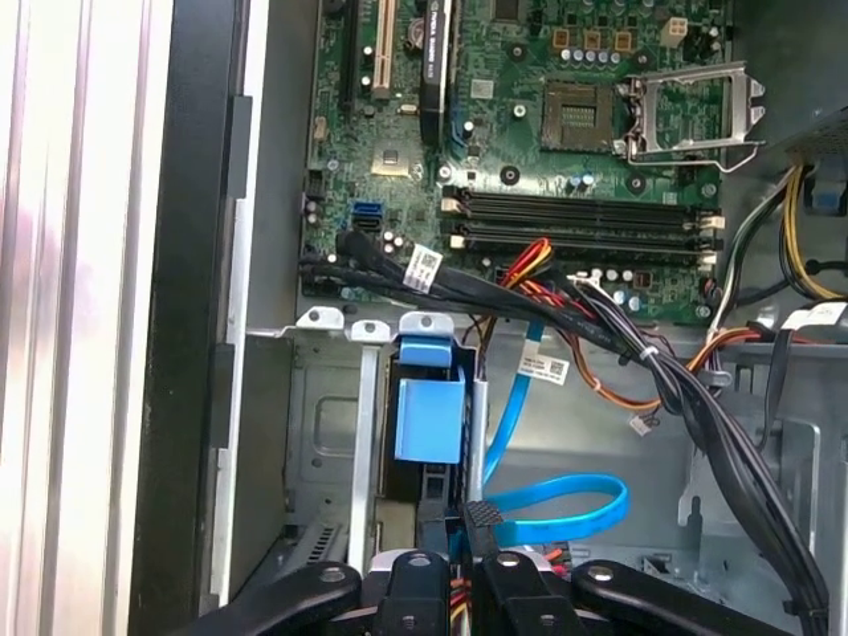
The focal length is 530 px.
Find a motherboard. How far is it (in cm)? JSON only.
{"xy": [484, 126], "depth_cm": 31.5}
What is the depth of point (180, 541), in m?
0.154
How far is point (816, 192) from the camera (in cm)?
31.9
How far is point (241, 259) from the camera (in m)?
0.162
